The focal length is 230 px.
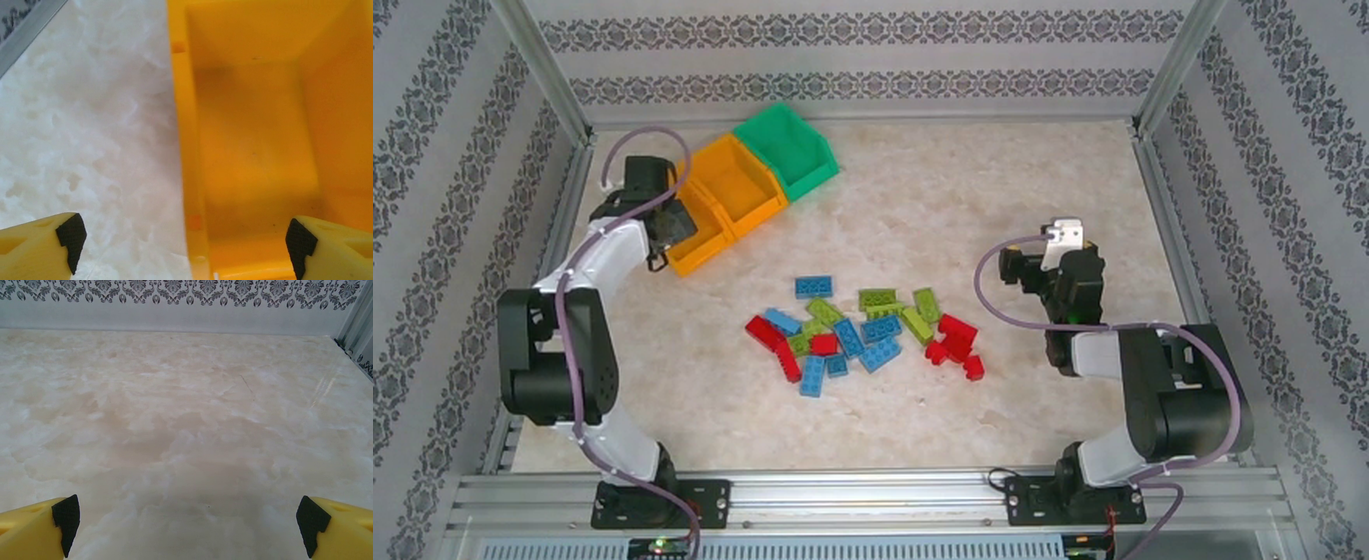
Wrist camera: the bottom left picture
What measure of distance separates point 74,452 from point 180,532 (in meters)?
0.13

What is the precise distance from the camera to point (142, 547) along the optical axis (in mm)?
164

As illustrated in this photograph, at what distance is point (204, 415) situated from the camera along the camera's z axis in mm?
261

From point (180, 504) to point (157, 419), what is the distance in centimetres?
10.2

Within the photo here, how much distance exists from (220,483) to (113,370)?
0.22 m

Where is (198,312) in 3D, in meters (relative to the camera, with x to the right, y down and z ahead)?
(0.021, -0.199, 0.411)

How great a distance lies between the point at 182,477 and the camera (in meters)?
0.20

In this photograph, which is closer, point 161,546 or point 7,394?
point 161,546

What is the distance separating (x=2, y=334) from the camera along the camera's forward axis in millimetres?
383

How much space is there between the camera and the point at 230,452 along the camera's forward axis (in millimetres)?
226

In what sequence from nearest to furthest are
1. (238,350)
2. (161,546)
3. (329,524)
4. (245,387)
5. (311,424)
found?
(329,524) < (161,546) < (311,424) < (245,387) < (238,350)

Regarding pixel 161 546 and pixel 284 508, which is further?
pixel 284 508

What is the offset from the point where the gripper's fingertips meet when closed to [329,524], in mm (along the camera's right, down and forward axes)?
(46, -2, -19)

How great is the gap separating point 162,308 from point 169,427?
0.871 feet

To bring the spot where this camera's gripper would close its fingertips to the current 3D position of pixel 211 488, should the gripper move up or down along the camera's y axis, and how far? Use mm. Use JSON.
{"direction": "down", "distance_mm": 21}

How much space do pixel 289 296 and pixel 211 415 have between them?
289 millimetres

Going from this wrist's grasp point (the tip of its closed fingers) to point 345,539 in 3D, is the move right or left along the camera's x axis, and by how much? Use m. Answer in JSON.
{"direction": "right", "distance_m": 0.046}

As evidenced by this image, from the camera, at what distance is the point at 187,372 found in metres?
0.32

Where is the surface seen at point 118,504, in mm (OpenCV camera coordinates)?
(-55, 67, 186)

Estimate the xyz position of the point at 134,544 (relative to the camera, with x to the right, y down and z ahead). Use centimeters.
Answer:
(-3.8, 8.9, 16.5)

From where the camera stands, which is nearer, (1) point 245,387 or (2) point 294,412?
(2) point 294,412

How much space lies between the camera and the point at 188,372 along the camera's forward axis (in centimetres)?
31.9

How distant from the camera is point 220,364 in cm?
33.6

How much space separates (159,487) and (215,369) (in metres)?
0.20

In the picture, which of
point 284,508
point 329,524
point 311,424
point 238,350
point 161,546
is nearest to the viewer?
point 329,524

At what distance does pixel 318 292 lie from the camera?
385mm

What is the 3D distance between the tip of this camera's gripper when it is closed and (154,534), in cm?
9.4
